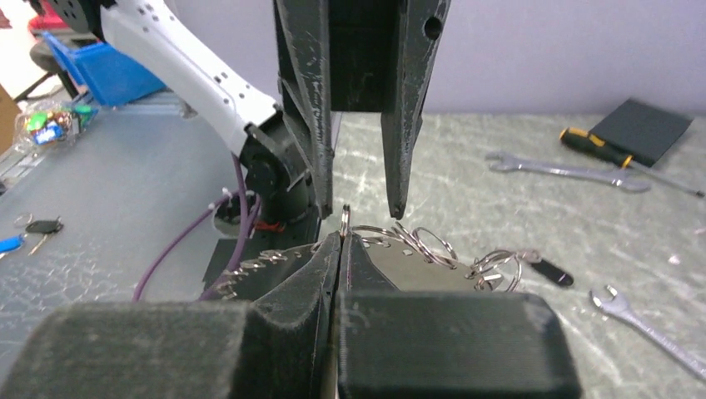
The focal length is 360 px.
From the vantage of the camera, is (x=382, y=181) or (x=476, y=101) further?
(x=476, y=101)

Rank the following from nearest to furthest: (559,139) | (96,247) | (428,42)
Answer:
(428,42) → (96,247) → (559,139)

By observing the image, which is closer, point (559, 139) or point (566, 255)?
point (566, 255)

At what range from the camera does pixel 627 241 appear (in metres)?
0.449

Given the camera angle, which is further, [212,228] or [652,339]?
[212,228]

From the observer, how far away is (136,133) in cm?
66.3

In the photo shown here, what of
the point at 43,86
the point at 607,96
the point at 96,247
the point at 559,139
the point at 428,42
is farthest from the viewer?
the point at 43,86

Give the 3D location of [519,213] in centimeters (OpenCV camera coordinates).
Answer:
(21.9, 2.1, 49.1)

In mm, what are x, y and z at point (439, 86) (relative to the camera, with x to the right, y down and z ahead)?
(146, -204, 662)

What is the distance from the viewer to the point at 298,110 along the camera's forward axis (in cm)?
18.4

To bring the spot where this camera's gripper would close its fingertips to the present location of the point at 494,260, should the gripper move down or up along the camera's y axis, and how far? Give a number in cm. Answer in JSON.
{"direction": "down", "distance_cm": 5.6}

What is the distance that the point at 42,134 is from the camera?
24.13 inches

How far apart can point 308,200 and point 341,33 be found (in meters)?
0.325

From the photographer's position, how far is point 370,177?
1.819ft

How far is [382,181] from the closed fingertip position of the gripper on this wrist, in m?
0.402

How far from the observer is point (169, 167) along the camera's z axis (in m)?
0.585

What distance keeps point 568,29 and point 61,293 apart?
0.811m

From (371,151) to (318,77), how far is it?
45.6 cm

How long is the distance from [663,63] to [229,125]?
71.6 cm

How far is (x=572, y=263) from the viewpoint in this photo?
1.407 ft

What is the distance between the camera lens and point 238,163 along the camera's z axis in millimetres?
429

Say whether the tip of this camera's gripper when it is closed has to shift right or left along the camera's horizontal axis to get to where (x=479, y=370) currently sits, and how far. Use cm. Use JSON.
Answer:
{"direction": "right", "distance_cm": 1.6}

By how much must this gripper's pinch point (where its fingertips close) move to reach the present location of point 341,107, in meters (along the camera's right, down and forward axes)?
(-0.004, -0.070, 0.057)

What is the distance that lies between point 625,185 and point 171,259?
0.628m

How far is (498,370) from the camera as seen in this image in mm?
29

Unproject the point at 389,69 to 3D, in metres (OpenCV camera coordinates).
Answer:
(0.015, -0.064, 0.178)

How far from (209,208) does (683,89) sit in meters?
0.832
